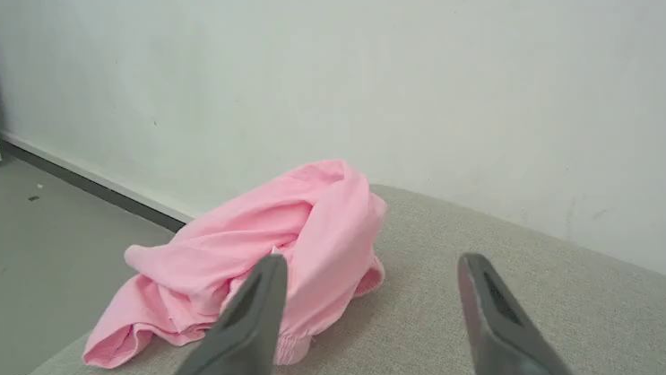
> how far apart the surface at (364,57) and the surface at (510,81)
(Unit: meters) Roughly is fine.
My estimate is 0.22 m.
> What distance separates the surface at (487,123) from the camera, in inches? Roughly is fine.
Around 24 in.
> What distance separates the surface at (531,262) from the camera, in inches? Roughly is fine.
14 in or so.
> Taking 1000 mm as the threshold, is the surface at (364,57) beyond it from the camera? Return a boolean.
False
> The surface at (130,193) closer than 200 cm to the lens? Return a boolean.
True
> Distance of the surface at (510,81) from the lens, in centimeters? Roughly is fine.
It's roughly 56 cm from the lens.
